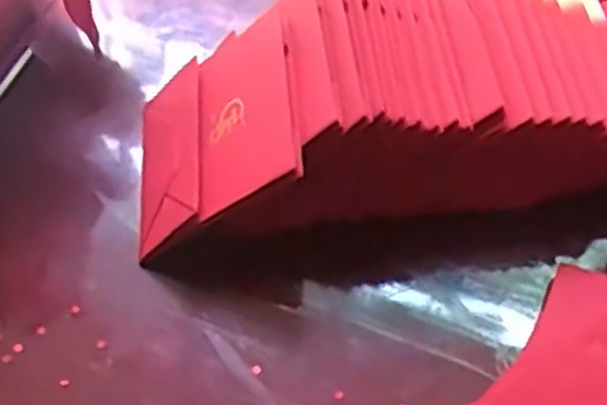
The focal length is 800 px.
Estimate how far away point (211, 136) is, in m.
0.53
